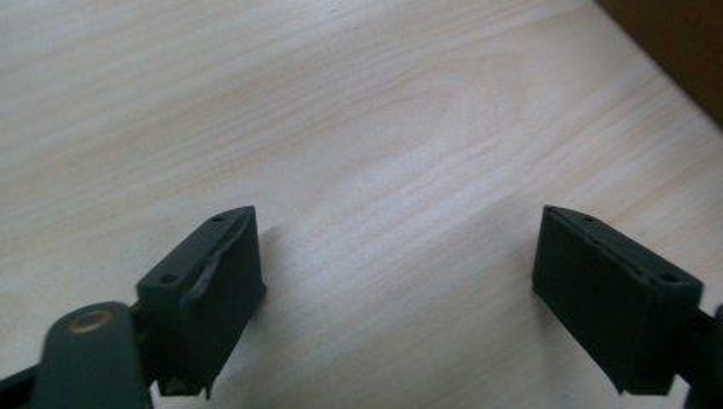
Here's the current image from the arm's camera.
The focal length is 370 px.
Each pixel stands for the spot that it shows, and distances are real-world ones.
dist the point at 708,213 to the point at 377,91? Answer: 111 millimeters
dist the point at 96,142 to the point at 190,300? Answer: 90 millimeters
dist the point at 527,339 to the point at 335,77? Answer: 102 millimeters
Compute the depth of the point at 335,77 in camera coordinates. Answer: 128 millimeters
